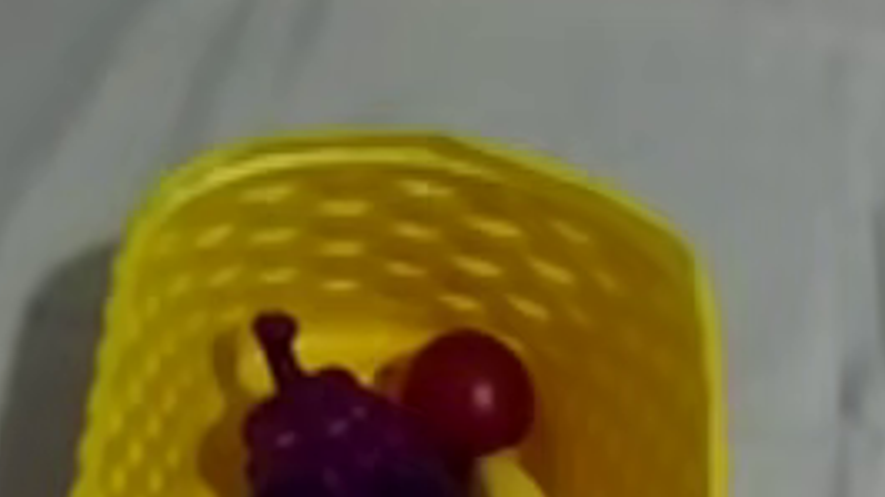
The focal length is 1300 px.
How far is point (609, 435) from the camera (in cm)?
44.2
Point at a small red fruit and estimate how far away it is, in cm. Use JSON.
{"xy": [472, 401], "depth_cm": 45.9}
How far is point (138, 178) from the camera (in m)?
0.55
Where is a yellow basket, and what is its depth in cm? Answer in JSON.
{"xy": [402, 235], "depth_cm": 46.3}
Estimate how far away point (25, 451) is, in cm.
47.4
